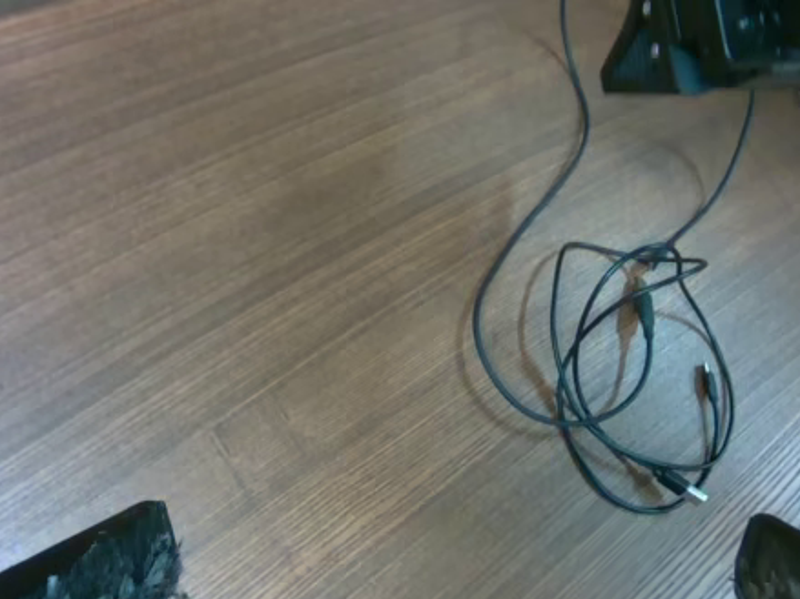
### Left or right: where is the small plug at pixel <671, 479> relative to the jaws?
right

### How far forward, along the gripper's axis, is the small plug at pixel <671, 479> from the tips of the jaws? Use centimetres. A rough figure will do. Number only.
24

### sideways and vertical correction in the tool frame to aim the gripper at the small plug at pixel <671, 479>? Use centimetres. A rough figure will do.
right by 14 and down by 19

